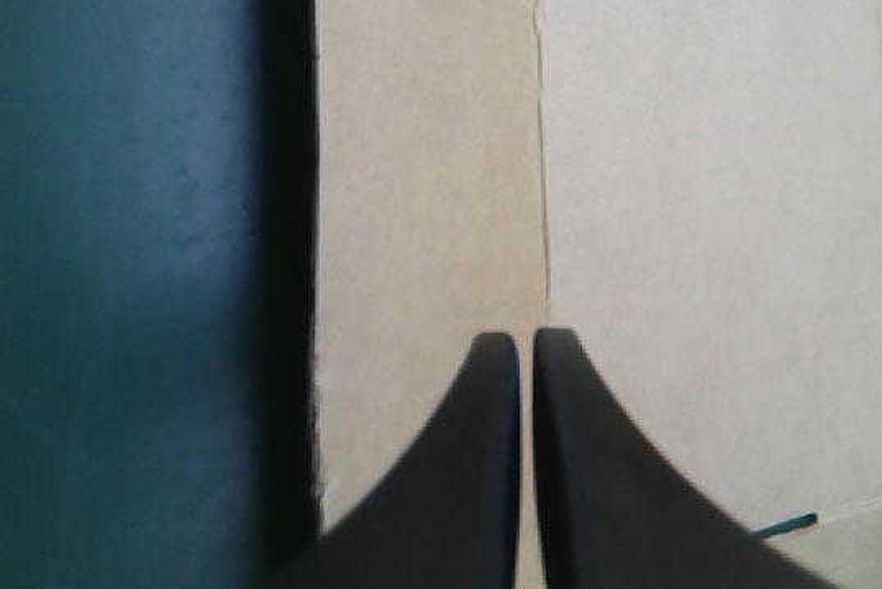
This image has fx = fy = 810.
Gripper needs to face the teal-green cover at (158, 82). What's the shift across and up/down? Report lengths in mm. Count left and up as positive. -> 100, 16
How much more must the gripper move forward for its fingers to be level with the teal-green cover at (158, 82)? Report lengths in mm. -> 121
